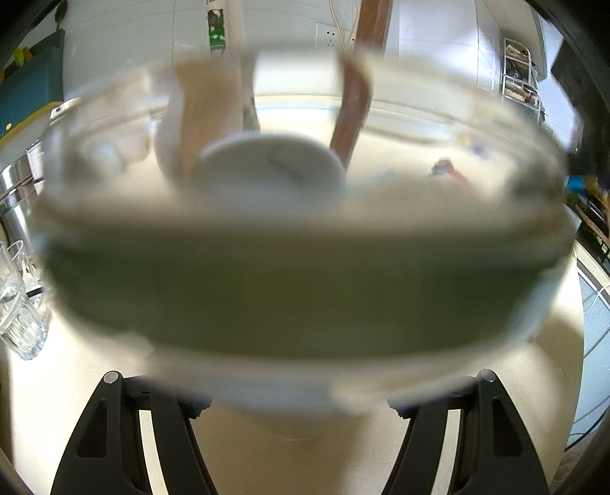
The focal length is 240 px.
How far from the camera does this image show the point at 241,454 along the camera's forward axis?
0.101 meters

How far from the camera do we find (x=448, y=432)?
0.327ft

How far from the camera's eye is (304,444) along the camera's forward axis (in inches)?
4.26

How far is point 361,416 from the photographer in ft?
0.398

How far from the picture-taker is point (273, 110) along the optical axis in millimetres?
446

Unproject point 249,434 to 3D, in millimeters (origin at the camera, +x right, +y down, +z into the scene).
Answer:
(-30, 109, 112)

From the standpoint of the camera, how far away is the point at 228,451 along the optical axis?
0.332 ft

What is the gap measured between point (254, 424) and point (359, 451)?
67 millimetres

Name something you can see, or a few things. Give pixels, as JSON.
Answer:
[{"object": "brown wooden handle", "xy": [355, 110]}, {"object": "clear glass holder", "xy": [305, 289]}, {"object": "white spoon", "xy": [271, 168]}]

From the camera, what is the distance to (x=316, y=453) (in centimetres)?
10.3

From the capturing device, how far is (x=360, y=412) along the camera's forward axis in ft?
0.404

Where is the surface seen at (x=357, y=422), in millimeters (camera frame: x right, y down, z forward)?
(37, 105, 118)
